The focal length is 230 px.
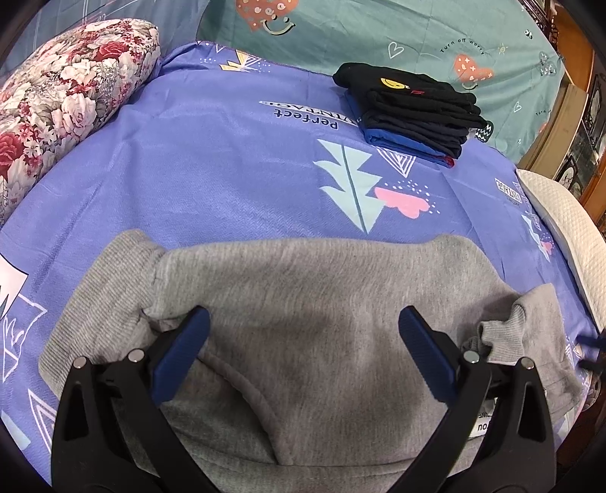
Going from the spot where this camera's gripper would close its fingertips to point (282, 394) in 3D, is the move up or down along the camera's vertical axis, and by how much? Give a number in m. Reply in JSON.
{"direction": "down", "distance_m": 0.039}

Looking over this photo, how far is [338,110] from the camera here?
0.39 metres

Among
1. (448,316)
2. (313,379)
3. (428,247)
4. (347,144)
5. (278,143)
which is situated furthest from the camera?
(347,144)

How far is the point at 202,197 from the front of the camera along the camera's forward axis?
205mm

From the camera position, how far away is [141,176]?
0.657 feet

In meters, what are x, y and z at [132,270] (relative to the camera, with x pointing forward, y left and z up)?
(0.089, 0.081, -0.013)

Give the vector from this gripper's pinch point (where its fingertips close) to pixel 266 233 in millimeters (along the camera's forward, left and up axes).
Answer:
(69, 31, 43)

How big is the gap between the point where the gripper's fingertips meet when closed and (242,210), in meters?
0.11

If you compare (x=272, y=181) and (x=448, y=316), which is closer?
(x=448, y=316)

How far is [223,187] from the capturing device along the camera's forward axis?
0.716 feet

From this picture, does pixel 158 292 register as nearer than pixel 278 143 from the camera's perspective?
Yes

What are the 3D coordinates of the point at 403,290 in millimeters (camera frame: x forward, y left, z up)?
(155, -71, -34)

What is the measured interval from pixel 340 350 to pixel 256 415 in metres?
0.06

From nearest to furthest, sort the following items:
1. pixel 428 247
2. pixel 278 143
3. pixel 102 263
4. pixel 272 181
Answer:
1. pixel 102 263
2. pixel 428 247
3. pixel 272 181
4. pixel 278 143

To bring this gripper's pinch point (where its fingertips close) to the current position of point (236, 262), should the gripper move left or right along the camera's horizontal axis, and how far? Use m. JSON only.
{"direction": "left", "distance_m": 0.033}

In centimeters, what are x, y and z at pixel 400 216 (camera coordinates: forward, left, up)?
(26.2, -11.6, 3.1)

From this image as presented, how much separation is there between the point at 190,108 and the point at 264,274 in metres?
0.32

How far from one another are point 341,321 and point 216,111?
1.076 ft

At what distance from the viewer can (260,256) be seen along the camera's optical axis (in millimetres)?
117

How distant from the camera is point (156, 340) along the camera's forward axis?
0.07m

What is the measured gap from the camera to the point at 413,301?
0.15m

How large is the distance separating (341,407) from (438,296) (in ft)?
0.39

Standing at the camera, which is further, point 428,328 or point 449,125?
point 449,125

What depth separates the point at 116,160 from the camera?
0.20m

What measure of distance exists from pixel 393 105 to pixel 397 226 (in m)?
0.20

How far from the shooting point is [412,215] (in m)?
0.27

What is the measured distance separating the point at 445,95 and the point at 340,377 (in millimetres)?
439
